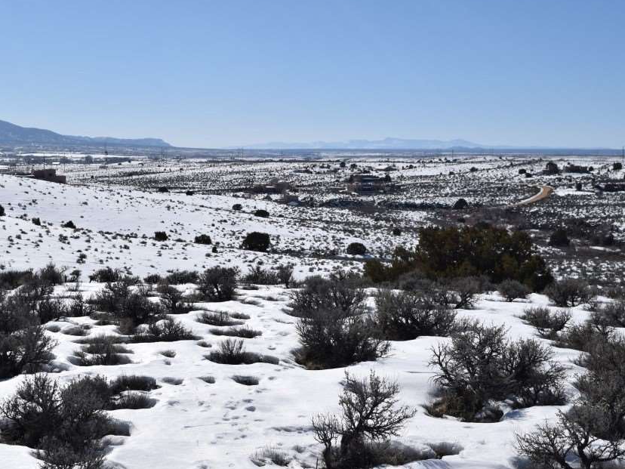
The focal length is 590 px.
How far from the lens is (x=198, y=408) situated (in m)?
6.40

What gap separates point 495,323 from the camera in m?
10.4

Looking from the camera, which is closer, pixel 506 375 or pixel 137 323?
pixel 506 375

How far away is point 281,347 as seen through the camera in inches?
352

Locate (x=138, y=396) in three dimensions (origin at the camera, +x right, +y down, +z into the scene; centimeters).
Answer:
(-193, 180, 655)

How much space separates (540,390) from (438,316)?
325cm

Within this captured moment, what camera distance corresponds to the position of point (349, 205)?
66.4 m

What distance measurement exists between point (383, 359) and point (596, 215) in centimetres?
4908

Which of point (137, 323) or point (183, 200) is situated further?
point (183, 200)

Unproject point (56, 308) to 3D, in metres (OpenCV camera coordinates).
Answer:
(-4.66, 1.35, 10.79)

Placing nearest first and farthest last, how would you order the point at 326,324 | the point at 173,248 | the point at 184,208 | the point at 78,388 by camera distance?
1. the point at 78,388
2. the point at 326,324
3. the point at 173,248
4. the point at 184,208

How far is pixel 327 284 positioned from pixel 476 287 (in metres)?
4.65

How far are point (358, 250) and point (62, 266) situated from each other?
16.5 meters

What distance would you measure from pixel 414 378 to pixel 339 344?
1381 mm

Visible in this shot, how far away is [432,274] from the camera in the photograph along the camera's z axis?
17.9 meters

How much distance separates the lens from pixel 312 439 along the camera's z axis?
18.7 feet

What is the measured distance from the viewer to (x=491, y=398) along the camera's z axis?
6.75 metres

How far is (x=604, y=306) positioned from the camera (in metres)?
12.2

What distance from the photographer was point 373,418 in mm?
5607

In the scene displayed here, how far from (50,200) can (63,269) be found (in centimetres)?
2658

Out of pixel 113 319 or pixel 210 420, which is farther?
pixel 113 319

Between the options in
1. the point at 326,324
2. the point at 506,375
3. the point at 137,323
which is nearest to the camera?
the point at 506,375

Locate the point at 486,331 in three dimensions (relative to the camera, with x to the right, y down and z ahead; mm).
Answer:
(2273, 1273, 7613)
